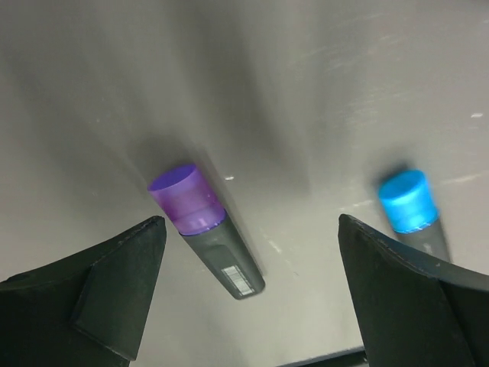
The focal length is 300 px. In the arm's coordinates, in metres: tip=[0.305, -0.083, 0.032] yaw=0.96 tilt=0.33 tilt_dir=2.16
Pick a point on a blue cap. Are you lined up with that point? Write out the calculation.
Blue cap: at (406, 199)
Going straight down, the gripper lands at: (246, 201)
Error right in the picture ≈ 0.083 m
Error up in the picture ≈ 0.005 m
Picture right, in the arm's axes = (cos(yaw), sin(yaw)) = (cos(0.96), sin(0.96)) = (0.574, 0.819)
Picture up, in the arm's axes = (-sin(yaw), cos(yaw)) = (-0.819, 0.574)
Move = error right × picture right + error up × picture up = 0.083 × (0.574, 0.819) + 0.005 × (-0.819, 0.574) = (0.044, 0.071) m
Target = tip + move = (0.305, -0.083) + (0.044, 0.071) = (0.349, -0.012) m
Distance to move = √(0.044² + 0.071²) = 0.084 m
Lined up (within 0.02 m)? 0.084 ≥ 0.02, so no
